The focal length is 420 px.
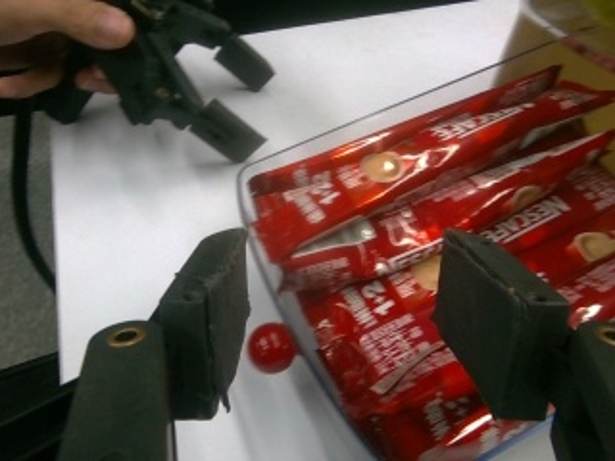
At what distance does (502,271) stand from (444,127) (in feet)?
0.35

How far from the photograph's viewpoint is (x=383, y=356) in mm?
131

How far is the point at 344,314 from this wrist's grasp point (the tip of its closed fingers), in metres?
0.04

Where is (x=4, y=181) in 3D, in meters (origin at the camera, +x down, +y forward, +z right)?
(-0.135, 1.143, -0.839)

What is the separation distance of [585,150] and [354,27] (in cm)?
29.2

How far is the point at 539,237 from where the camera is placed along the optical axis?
15.7 centimetres

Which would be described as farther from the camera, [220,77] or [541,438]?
[220,77]

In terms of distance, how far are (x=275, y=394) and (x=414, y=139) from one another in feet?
0.38

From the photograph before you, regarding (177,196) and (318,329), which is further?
(177,196)

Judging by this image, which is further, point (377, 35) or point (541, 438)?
point (377, 35)

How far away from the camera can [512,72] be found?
7.26 inches

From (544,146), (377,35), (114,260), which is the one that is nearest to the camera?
(544,146)

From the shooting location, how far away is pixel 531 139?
0.17m

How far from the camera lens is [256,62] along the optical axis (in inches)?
11.81

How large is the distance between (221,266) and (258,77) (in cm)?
25.8

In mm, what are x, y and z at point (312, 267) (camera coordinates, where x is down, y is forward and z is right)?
(13, 143, 2)

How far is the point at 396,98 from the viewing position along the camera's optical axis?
1.043ft

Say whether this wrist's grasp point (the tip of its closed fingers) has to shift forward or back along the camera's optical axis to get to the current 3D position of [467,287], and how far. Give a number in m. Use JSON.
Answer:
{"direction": "back", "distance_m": 0.028}

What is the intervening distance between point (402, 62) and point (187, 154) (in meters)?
0.21

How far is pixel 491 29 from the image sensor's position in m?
0.41

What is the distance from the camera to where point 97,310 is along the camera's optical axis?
0.19 metres

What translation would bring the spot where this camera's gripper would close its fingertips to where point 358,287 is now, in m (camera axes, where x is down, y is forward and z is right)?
(0.014, 0.042, 0.011)

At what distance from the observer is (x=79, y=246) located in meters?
0.21

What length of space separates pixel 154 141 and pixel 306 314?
0.18 meters

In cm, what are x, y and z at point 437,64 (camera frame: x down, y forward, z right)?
(-14.2, 35.7, 11.1)

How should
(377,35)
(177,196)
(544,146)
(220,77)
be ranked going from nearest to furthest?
(544,146) → (177,196) → (220,77) → (377,35)

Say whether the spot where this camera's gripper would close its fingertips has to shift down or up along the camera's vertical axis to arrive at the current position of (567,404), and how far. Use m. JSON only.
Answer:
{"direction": "down", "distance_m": 0.021}
